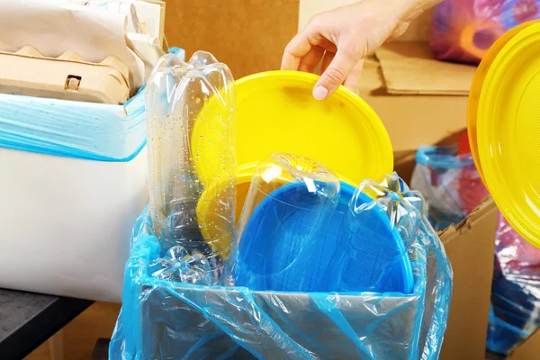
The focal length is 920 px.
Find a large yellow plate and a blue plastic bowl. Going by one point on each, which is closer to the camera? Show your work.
Large yellow plate: at (301, 129), depth ≈ 107.8 cm
Blue plastic bowl: at (313, 250), depth ≈ 94.0 cm
Compare the depths: 94.0 < 107.8
Closer to the camera: blue plastic bowl
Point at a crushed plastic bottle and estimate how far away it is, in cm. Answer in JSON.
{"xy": [192, 156], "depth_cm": 100.3}
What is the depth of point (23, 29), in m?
1.022
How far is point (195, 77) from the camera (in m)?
0.980
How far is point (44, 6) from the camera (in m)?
1.003
